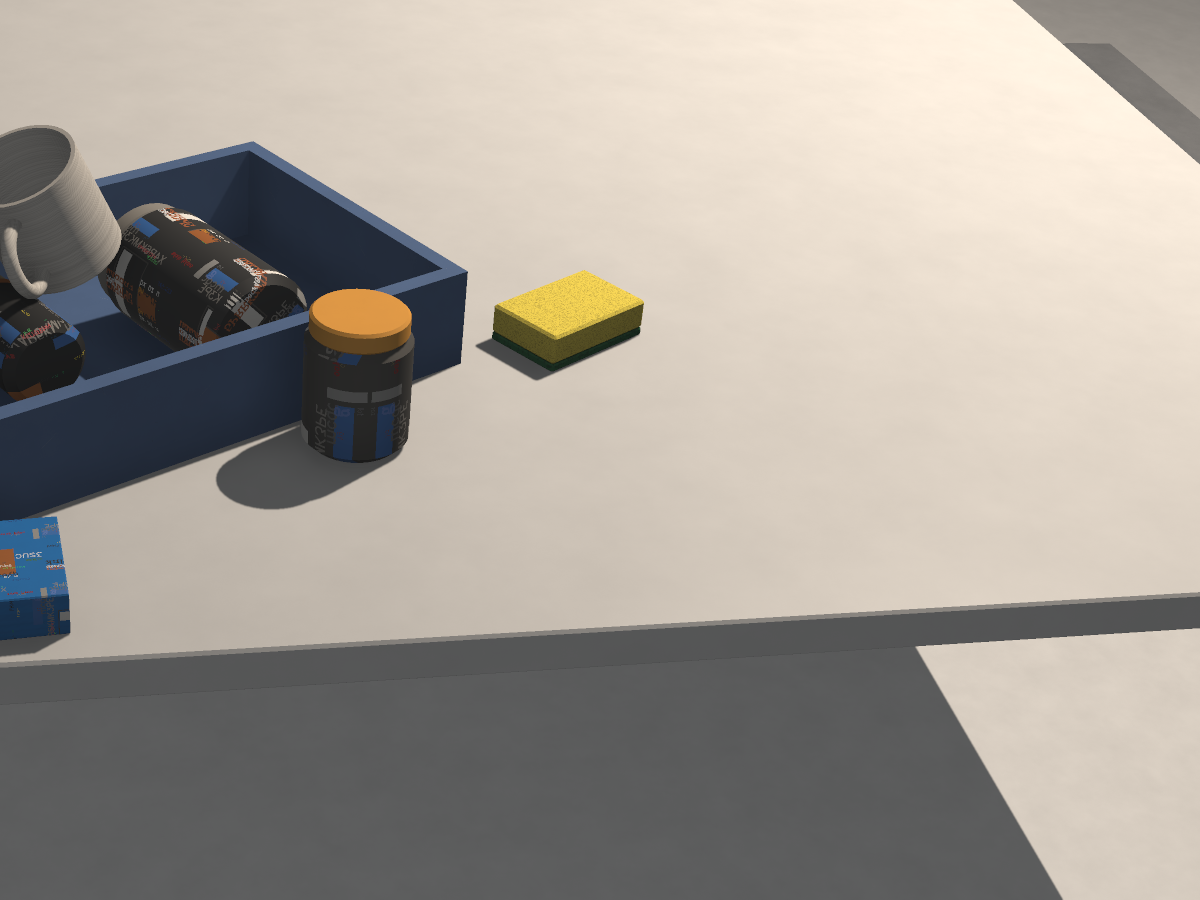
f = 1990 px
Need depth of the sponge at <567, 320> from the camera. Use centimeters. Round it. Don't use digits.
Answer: One hundred forty-five centimetres
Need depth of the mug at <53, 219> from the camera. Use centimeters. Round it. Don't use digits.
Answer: One hundred thirty-one centimetres
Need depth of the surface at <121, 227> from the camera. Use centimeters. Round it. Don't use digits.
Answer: One hundred forty centimetres
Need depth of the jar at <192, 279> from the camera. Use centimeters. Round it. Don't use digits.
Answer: One hundred thirty-four centimetres
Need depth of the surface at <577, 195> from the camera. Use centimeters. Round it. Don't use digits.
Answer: One hundred seventy-one centimetres
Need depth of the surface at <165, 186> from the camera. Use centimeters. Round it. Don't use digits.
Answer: One hundred fifty centimetres
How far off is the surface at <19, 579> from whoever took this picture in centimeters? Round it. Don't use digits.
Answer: One hundred twelve centimetres
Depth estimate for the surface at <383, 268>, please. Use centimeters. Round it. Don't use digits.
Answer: One hundred forty-five centimetres
